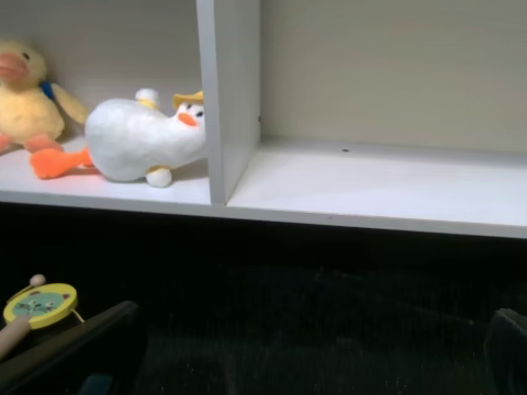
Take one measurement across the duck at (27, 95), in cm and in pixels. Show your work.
Real size ~ 11.0 cm
Edges: (27, 46), (27, 147)
Apparent size = 147 - 46 = 101 px
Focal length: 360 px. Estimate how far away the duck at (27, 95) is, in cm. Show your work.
Depth = focal length * real size / apparent size = 360 * 11.0 / 101 = 39.2 cm
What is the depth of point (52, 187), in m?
0.325
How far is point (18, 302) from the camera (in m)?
0.298
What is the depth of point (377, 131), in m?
0.474
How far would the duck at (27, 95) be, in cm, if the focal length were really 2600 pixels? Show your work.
Depth = focal length * real size / apparent size = 2600 * 11.0 / 101 = 283.2 cm
